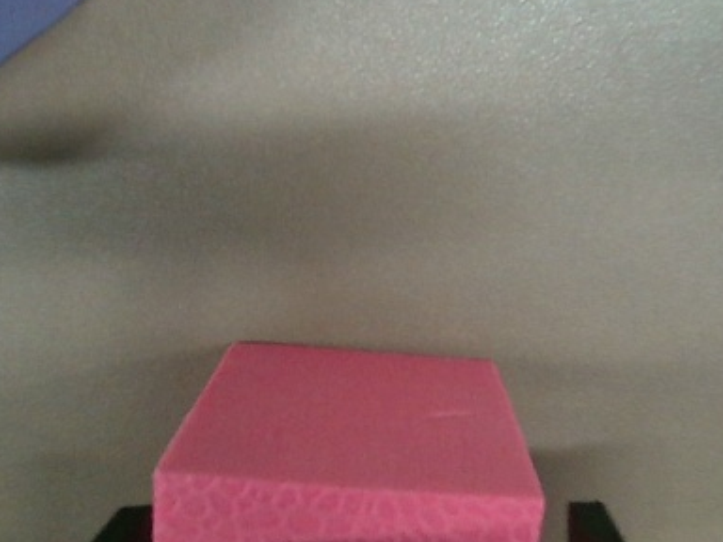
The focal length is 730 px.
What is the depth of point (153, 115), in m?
0.155
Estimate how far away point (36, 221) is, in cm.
15.9
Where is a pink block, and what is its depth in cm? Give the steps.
Pixel: (347, 497)
Edges: (154, 521), (538, 525)
Span in pixels = sqrt((538 - 154)^2 + (525 - 521)^2) = 384 px
Physical span: about 5.9 cm
Depth = focal length * physical span / span in pixels = 730 * 5.9 / 384 = 11.2 cm
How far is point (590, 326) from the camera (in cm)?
16.8
